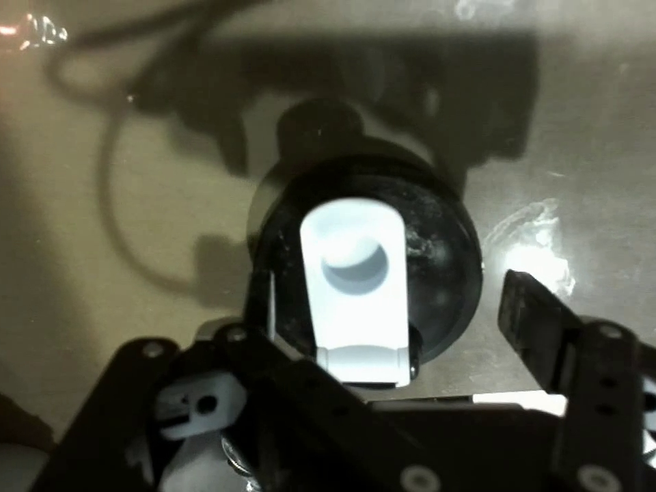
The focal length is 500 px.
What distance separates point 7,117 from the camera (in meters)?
0.217

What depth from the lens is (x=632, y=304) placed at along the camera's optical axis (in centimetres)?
21.8

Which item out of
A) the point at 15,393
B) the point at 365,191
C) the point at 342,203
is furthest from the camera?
the point at 15,393

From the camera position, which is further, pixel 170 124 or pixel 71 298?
pixel 71 298

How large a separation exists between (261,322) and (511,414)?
0.062m

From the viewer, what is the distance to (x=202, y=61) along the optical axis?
19.8cm

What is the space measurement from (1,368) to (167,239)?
14.5 cm

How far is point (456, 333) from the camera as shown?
0.208 meters

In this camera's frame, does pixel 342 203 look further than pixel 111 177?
No

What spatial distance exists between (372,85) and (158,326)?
6.26 inches

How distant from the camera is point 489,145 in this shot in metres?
0.198

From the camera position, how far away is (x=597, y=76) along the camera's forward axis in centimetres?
18.4

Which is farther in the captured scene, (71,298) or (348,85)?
(71,298)

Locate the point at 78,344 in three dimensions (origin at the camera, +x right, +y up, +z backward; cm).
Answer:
(-13.7, -5.4, -26.6)

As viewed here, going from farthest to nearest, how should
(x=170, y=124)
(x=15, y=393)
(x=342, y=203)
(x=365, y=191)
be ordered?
(x=15, y=393) > (x=170, y=124) > (x=365, y=191) > (x=342, y=203)

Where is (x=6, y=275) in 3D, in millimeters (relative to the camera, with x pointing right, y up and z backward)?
(-168, -15, -253)

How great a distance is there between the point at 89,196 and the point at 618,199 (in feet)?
0.739

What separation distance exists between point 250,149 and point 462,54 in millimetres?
90

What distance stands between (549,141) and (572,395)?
12.9cm

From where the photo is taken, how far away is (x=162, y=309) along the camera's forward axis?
250 mm

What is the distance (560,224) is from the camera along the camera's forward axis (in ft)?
0.681

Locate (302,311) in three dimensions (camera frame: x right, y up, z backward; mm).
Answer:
(-10, -26, -198)

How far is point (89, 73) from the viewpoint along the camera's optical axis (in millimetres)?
205
